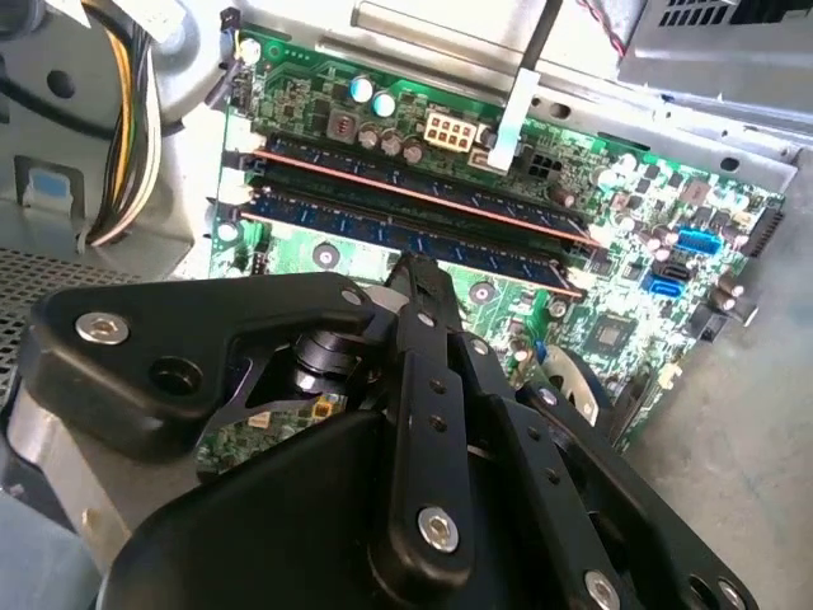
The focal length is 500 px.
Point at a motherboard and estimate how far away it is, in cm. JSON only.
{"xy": [605, 250], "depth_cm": 21.0}
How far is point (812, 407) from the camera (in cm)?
19.7
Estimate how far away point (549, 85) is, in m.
0.209
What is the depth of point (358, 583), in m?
0.059
